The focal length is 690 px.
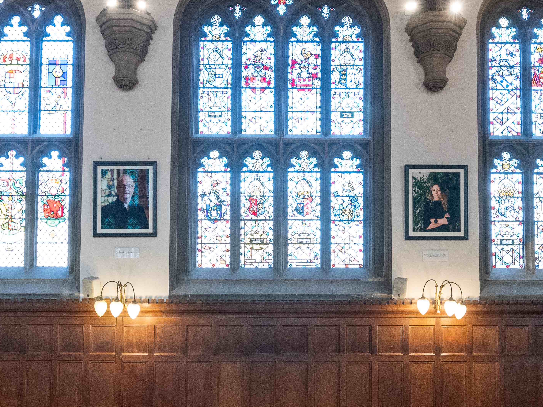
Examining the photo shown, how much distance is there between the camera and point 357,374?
31.5ft

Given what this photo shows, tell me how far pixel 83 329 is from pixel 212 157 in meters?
3.14

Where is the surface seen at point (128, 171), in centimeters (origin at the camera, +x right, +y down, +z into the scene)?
(-205, -45, 1000)

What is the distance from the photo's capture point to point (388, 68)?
1035 cm

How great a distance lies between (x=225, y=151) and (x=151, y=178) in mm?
1215

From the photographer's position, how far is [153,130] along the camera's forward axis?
399 inches

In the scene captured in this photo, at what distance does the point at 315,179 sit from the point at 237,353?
2849 mm

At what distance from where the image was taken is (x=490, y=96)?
10.6 meters

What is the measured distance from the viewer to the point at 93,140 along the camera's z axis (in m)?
10.1

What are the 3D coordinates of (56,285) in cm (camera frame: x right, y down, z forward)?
(-312, 119, 997)

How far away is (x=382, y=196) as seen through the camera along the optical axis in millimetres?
10217

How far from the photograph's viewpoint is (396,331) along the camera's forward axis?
9.68m

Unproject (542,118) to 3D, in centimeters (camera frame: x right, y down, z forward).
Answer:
(412, -129, 1058)

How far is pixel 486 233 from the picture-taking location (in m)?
10.2

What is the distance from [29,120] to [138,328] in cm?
359

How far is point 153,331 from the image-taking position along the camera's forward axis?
382 inches

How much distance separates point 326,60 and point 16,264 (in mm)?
5579

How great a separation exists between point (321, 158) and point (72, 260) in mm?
3985
